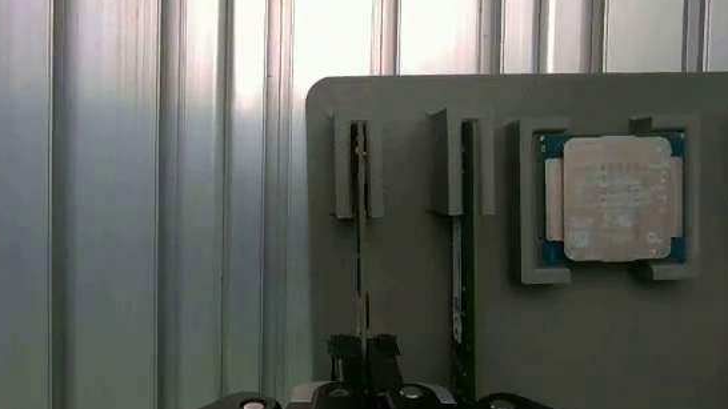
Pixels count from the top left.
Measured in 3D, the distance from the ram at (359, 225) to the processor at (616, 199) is 89 millimetres.
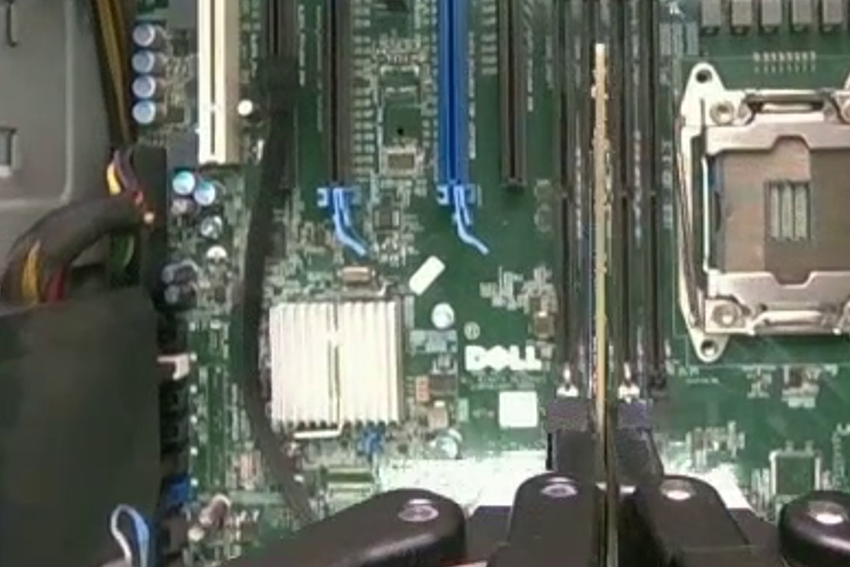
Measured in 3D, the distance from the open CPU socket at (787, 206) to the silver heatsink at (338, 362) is 166 millimetres.
